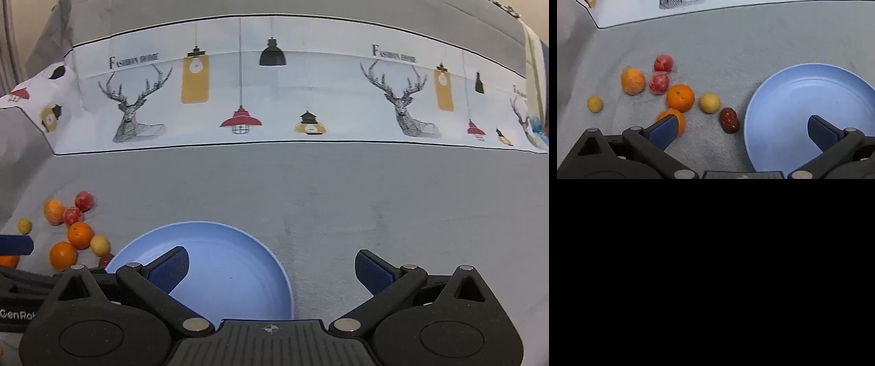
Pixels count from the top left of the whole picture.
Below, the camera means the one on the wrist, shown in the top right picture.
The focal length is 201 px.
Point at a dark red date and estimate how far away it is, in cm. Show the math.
Position in the image: (729, 119)
Opposite edges: (723, 108), (734, 133)
Span in the image = √((734 - 723)² + (133 - 108)²) = 27 px
True span ≈ 3.4 cm
Distance = focal length × true span / span in the image = 201 × 3.4 / 27 = 25.3 cm
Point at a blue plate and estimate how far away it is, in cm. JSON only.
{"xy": [818, 93], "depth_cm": 27.1}
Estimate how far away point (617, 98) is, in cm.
26.4
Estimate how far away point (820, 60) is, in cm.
32.3
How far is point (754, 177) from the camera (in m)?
0.061
